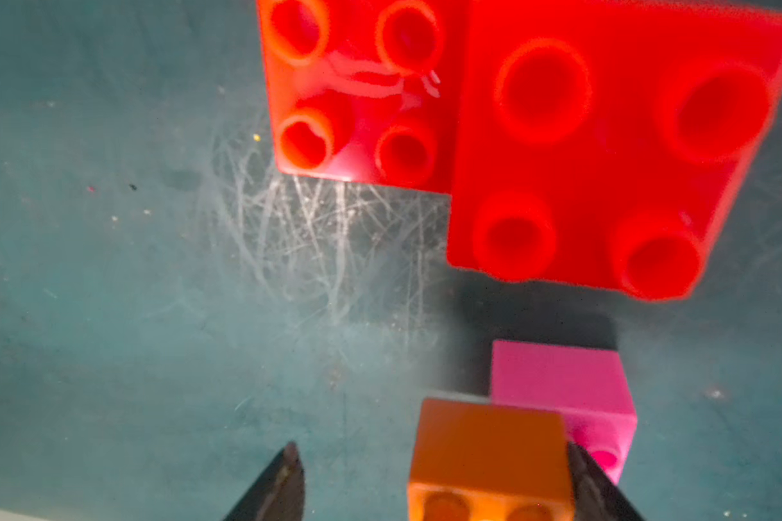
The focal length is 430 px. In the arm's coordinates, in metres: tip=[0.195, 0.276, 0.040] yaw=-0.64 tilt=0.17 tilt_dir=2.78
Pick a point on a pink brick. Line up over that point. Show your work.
Pink brick: at (571, 381)
Spot straight below the gripper: (422, 474)
Error right in the image ≈ 0.032 m
Error up in the image ≈ 0.014 m
Image right, in the arm's axes = (cos(yaw), sin(yaw)) = (cos(-0.64), sin(-0.64)) = (0.802, -0.597)
Image up, in the arm's axes = (-sin(yaw), cos(yaw)) = (0.597, 0.802)
Move = error right · image right + error up · image up = 0.032 · (0.802, -0.597) + 0.014 · (0.597, 0.802) = (0.034, -0.008) m
Target = tip + move = (0.195, 0.276) + (0.034, -0.008) = (0.229, 0.268) m
Length of the move = √(0.034² + (-0.008)²) = 0.035 m
Lined up before moving (within 0.02 m)? 0.035 ≥ 0.02, so no
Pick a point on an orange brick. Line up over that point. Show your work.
Orange brick: at (490, 487)
Spot straight below the gripper: (422, 474)
Error right in the image ≈ 0.014 m
Error up in the image ≈ 0.012 m, ignoring height (the point only appears below the landing spot because of the viewpoint)
Image right, in the arm's axes = (cos(yaw), sin(yaw)) = (cos(-0.64), sin(-0.64)) = (0.802, -0.597)
Image up, in the arm's axes = (-sin(yaw), cos(yaw)) = (0.597, 0.802)
Move = error right · image right + error up · image up = 0.014 · (0.802, -0.597) + 0.012 · (0.597, 0.802) = (0.018, 0.001) m
Target = tip + move = (0.195, 0.276) + (0.018, 0.001) = (0.213, 0.277) m
Length of the move = √(0.018² + 0.001²) = 0.018 m
Lined up before moving (within 0.02 m)? 0.018 < 0.02, so yes
